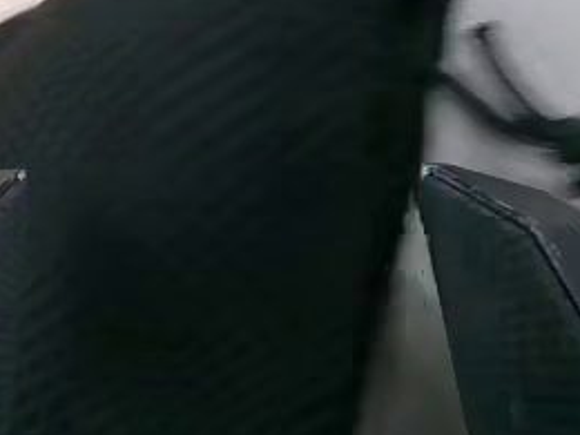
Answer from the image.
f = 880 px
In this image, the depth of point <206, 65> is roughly 0.114 m.
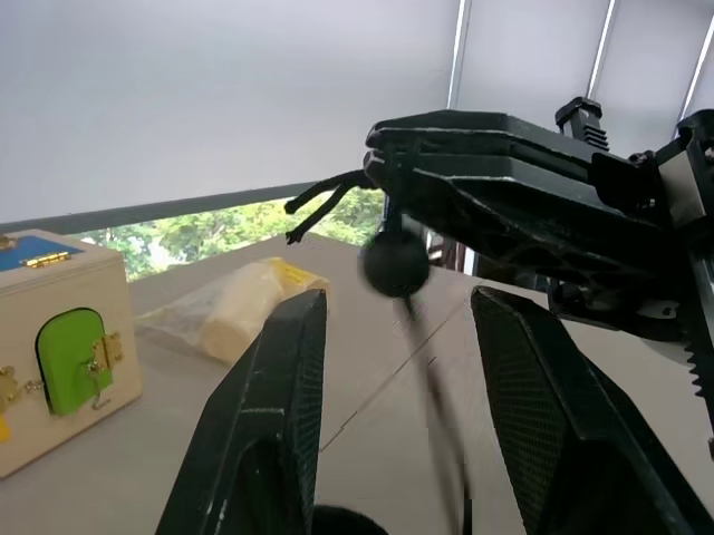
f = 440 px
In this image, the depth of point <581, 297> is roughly 0.119 m.
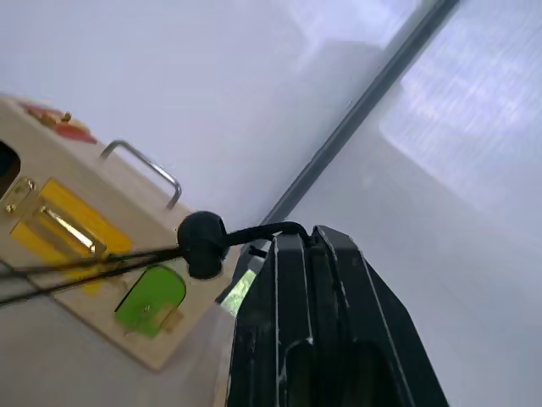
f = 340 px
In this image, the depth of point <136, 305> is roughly 0.329 m.
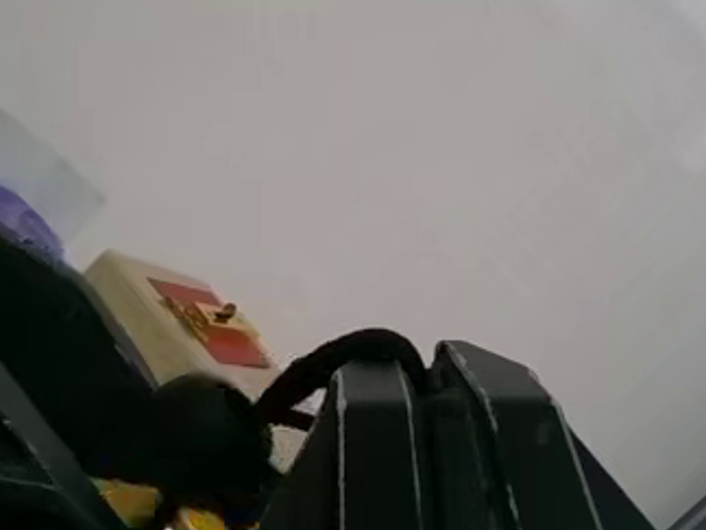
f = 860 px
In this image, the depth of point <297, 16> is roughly 0.633 m.
